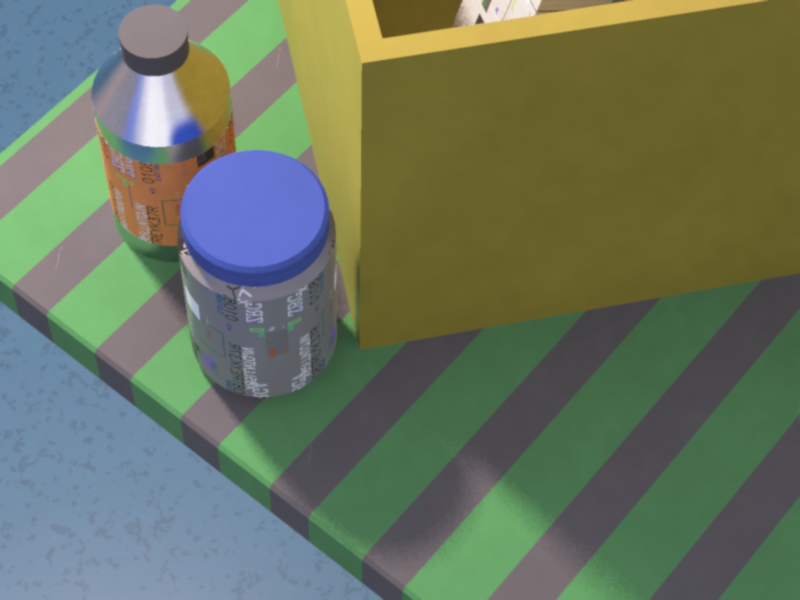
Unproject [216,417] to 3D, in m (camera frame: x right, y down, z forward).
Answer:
(-0.086, 0.055, 0.906)

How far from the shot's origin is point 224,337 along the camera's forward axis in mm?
864

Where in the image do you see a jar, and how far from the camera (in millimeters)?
(259, 272), 817 millimeters

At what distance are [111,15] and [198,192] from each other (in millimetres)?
1189

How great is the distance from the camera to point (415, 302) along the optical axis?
90.0 cm

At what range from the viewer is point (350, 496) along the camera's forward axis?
886 millimetres

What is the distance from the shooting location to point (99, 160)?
0.981 metres

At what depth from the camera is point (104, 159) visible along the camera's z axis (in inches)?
35.70

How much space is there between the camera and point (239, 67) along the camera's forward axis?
101.3 cm

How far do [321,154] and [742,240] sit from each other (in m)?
0.207

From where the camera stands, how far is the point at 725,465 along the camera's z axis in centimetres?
89.9

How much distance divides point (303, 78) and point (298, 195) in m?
0.152

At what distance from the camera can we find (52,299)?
3.075 ft

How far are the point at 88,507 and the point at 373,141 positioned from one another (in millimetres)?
978

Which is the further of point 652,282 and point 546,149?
point 652,282

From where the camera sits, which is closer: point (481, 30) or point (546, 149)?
point (481, 30)

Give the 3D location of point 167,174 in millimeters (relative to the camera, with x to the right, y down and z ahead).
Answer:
(-106, -57, 886)
